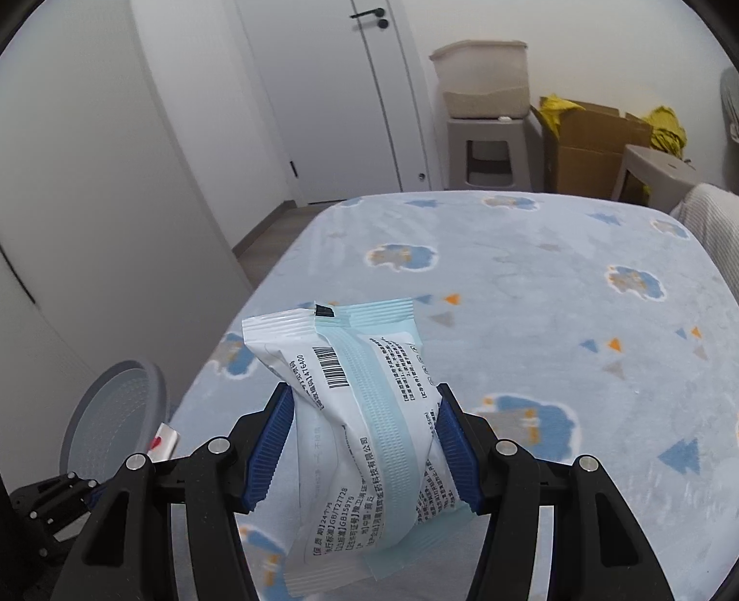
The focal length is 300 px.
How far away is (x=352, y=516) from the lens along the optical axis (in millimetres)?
77

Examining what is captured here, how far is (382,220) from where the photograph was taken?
0.440 metres

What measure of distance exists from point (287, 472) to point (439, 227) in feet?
1.117

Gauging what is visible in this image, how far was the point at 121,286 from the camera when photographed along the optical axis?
50.0 centimetres

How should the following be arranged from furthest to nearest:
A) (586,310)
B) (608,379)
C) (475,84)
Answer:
(475,84)
(586,310)
(608,379)

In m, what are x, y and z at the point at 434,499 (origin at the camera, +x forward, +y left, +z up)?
(0.085, -0.023, -0.068)

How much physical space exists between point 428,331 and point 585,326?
15.2cm

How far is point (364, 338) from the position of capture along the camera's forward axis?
11.2cm

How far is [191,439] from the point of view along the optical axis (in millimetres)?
225

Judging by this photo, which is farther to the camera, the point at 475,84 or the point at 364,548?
the point at 475,84

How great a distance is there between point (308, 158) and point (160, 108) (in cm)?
109.5

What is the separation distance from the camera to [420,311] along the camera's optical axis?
28.4cm

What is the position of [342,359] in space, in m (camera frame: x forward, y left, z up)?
(0.099, 0.009, -0.020)

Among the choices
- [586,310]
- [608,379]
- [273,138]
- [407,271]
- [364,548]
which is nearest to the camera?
[364,548]

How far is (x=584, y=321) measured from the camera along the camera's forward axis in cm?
22.5

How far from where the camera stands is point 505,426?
7.19 inches

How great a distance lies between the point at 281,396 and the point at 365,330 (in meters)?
0.044

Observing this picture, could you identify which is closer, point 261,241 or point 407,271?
point 407,271

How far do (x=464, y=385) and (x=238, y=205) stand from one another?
1.552 metres

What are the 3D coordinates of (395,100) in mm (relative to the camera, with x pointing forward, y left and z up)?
(1146, -123, 922)

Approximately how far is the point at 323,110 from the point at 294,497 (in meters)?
1.587

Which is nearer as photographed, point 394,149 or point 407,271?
point 407,271

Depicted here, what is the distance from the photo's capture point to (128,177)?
1.541 ft
